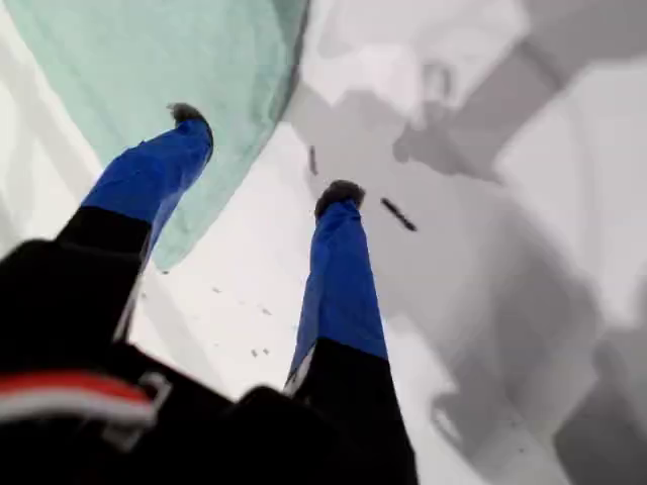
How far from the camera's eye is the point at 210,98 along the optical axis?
238 mm

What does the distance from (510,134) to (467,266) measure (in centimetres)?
4.9

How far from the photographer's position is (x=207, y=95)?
23.9 cm

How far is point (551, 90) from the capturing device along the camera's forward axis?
0.144m

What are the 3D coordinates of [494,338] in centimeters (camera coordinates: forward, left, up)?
(18.2, -6.4, -3.5)

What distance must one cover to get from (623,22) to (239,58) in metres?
0.147

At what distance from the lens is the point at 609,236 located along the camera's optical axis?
14.8 cm

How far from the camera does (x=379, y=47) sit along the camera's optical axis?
0.567 ft

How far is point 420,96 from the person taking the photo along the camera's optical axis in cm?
17.0

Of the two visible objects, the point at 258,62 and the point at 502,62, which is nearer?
the point at 502,62

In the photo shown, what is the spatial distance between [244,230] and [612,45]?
173 mm

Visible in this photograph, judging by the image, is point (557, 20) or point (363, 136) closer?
point (557, 20)

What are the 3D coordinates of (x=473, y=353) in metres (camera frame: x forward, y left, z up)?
(0.189, -0.058, -0.042)

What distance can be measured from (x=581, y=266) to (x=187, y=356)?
9.64 inches

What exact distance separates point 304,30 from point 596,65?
0.344 ft

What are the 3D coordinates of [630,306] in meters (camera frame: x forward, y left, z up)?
(0.149, -0.092, -0.019)

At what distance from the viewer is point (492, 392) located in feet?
0.619

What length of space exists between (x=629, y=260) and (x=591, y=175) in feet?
0.089

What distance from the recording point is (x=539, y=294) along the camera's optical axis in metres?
0.167

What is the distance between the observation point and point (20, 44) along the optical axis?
0.337 m
